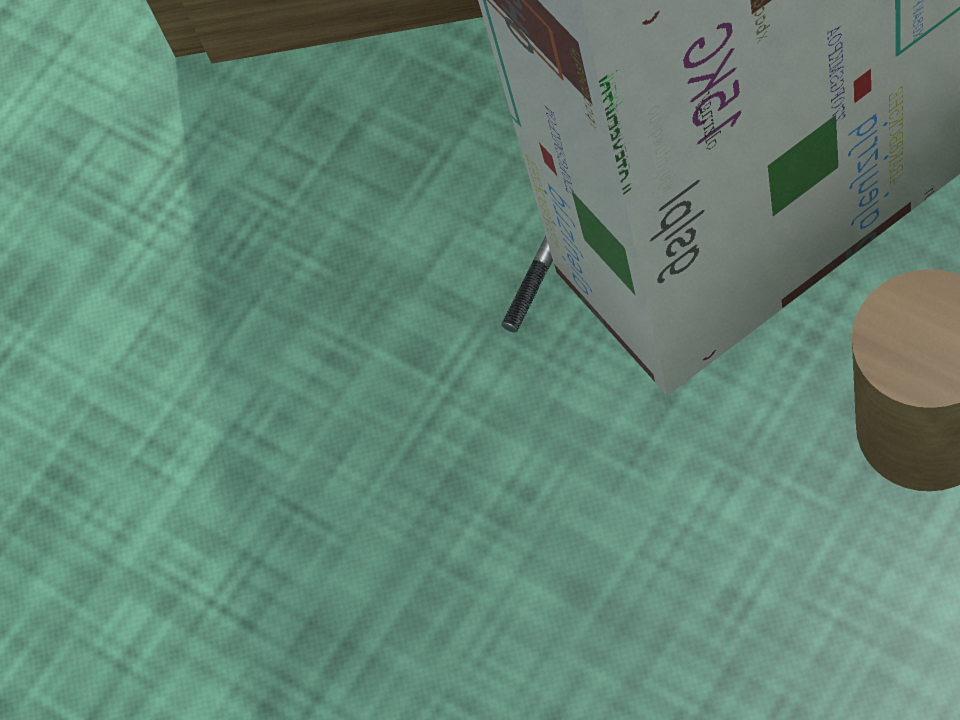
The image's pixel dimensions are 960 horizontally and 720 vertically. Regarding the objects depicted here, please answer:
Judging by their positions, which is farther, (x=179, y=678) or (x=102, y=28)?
(x=102, y=28)

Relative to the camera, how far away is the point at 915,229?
0.51 meters

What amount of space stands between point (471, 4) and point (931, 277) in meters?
0.14

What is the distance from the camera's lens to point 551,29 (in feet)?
1.28

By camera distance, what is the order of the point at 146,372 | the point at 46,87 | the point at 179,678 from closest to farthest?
the point at 179,678
the point at 146,372
the point at 46,87

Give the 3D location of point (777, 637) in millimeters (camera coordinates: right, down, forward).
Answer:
(59, 55, 471)

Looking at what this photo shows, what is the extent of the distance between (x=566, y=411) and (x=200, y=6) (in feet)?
0.41

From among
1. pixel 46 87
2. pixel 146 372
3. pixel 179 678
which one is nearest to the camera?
pixel 179 678

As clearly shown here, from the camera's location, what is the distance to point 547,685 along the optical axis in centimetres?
47.5

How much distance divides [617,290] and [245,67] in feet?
0.41

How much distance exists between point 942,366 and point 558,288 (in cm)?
9.8

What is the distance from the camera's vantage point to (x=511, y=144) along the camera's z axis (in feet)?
1.74

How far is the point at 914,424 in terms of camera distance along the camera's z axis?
0.45m

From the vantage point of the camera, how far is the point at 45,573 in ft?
1.65

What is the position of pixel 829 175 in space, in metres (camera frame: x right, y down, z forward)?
(0.069, -0.036, 0.467)

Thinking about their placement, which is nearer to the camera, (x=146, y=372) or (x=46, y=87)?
(x=146, y=372)

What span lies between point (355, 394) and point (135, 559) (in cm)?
5.8

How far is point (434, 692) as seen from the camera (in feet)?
1.57

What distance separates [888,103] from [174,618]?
0.18 metres

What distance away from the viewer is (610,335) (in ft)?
1.66

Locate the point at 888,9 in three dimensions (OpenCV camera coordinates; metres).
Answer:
(0.074, -0.064, 0.431)

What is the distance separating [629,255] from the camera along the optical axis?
0.45m
